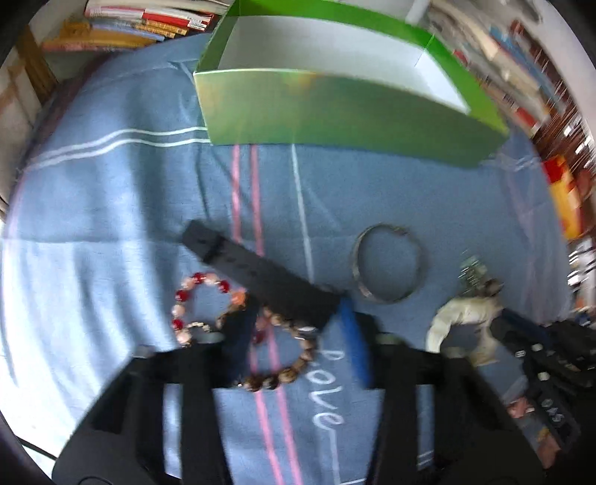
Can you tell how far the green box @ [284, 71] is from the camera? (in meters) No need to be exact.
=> 0.10 meters
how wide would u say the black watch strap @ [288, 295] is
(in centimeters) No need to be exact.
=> 2 centimeters
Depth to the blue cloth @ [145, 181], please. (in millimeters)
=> 146 millimeters
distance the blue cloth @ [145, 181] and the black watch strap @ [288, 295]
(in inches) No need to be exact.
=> 5 inches
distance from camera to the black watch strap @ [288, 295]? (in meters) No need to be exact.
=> 0.12 meters
